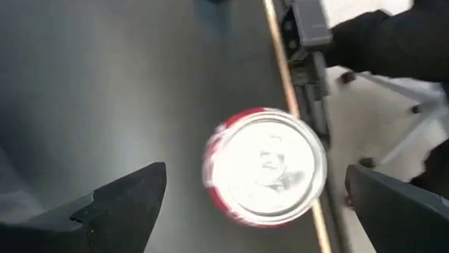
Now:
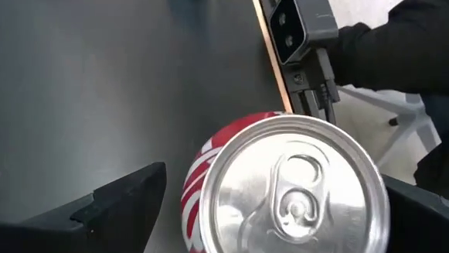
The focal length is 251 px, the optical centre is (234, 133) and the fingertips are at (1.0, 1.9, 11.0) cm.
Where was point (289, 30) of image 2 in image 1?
[292, 35]
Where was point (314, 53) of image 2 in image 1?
[311, 55]
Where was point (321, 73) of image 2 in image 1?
[316, 71]
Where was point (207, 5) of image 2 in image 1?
[229, 10]
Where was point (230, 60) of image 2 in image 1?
[245, 58]
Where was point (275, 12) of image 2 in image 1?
[284, 17]
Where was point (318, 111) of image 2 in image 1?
[314, 101]
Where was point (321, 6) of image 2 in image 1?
[316, 17]
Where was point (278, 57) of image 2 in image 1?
[286, 55]
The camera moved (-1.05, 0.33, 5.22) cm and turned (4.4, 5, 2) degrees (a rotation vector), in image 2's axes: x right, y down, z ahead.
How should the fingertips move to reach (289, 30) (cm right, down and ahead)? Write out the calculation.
In image 1: (292, 35)
Lens distortion: small
With the camera's turn undone = (292, 35) rotated by (-4.4, -5, -2) degrees = (265, 56)
Parallax in y = 56 - 30 = 26 px
Pixels from centre = 56 - 133 = -77 px
Depth = (focal length * move down - pixels from centre * move ahead) / parallax = (251 * 0.33 - (-77) * 5.22) / 26 = (82.83 - (-401.94)) / 26 = 484.77 / 26 = 18.6 cm
Right of the camera = (x - centre x) * depth / focal length = (289 - 234) * 18.6 / 251 = 4.1 cm
Down from the camera = (y - centre y) * depth / focal length = (30 - 133) * 18.6 / 251 = -7.6 cm
From the fingertips = (right, down, depth) - fingertips = (4.1, -7.6, 18.6) - (1.0, 1.9, 11.0) = (3.1, -9.5, 7.6) cm
If I closed now, would that point be between the fingertips? no
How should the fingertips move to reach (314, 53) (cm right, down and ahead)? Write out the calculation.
In image 1: (311, 55)
Lens distortion: small
With the camera's turn undone = (311, 55) rotated by (-4.4, -5, -2) degrees = (284, 75)
Parallax in x = 284 - 314 = -30 px
Pixels from centre = 284 - 234 = 50 px
Depth = (focal length * move right - pixels from centre * move ahead) / parallax = (251 * (-1.05) - 50 * 5.22) / (-30) = (-263.55 - 261) / (-30) = -524.55 / (-30) = 17.5 cm
Right of the camera = (x - centre x) * depth / focal length = (314 - 234) * 17.5 / 251 = 5.6 cm
Down from the camera = (y - centre y) * depth / focal length = (53 - 133) * 17.5 / 251 = -5.6 cm
From the fingertips = (right, down, depth) - fingertips = (5.6, -5.6, 17.5) - (1.0, 1.9, 11.0) = (4.6, -7.5, 6.5) cm
If I closed now, would that point be between the fingertips? no
